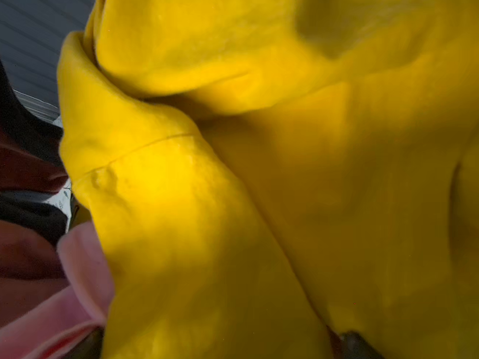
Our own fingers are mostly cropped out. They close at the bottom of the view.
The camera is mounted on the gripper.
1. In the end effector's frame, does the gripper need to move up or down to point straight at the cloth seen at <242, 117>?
It's up.
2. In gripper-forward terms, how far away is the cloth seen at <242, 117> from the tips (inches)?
1.9in from the fingertips.
